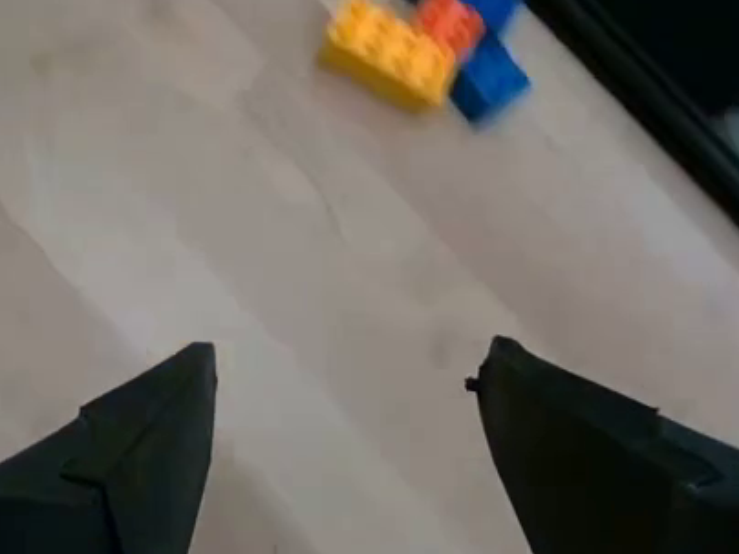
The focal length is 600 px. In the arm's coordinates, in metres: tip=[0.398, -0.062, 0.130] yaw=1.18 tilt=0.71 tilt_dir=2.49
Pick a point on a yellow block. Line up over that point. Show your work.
Yellow block: pixel (375, 50)
Going straight down, the gripper lands at: (245, 417)
Offset right in the image ~ 0.054 m
Offset up in the image ~ 0.169 m
Image right, in the arm's axes = (cos(yaw), sin(yaw)) = (cos(1.18), sin(1.18)) = (0.381, 0.925)
Image up, in the arm's axes = (-sin(yaw), cos(yaw)) = (-0.925, 0.381)
Move = offset right * image right + offset up * image up = 0.054 * (0.381, 0.925) + 0.169 * (-0.925, 0.381) = (-0.136, 0.114) m
Goal = tip + move = (0.398, -0.062) + (-0.136, 0.114) = (0.262, 0.052) m
Length of the move = sqrt((-0.136)**2 + 0.114**2) = 0.177 m
Lined up before the move (within 0.02 m)? 0.177 >= 0.02, so no
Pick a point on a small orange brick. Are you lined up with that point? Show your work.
Small orange brick: pixel (449, 21)
Going straight down, the gripper lands at: (245, 417)
Offset right in the image ~ 0.095 m
Offset up in the image ~ 0.197 m
Image right, in the arm's axes = (cos(yaw), sin(yaw)) = (cos(1.18), sin(1.18)) = (0.381, 0.925)
Image up, in the arm's axes = (-sin(yaw), cos(yaw)) = (-0.925, 0.381)
Move = offset right * image right + offset up * image up = 0.095 * (0.381, 0.925) + 0.197 * (-0.925, 0.381) = (-0.146, 0.163) m
Goal = tip + move = (0.398, -0.062) + (-0.146, 0.163) = (0.252, 0.101) m
Length of the move = sqrt((-0.146)**2 + 0.163**2) = 0.219 m
Lined up (within 0.02 m)? 0.219 >= 0.02, so no
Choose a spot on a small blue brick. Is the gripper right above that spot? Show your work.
Small blue brick: pixel (489, 86)
Going straight down, the gripper lands at: (245, 417)
Offset right in the image ~ 0.115 m
Offset up in the image ~ 0.162 m
Image right, in the arm's axes = (cos(yaw), sin(yaw)) = (cos(1.18), sin(1.18)) = (0.381, 0.925)
Image up, in the arm's axes = (-sin(yaw), cos(yaw)) = (-0.925, 0.381)
Move = offset right * image right + offset up * image up = 0.115 * (0.381, 0.925) + 0.162 * (-0.925, 0.381) = (-0.106, 0.168) m
Goal = tip + move = (0.398, -0.062) + (-0.106, 0.168) = (0.292, 0.106) m
Length of the move = sqrt((-0.106)**2 + 0.168**2) = 0.199 m
Lined up (within 0.02 m)? 0.199 >= 0.02, so no
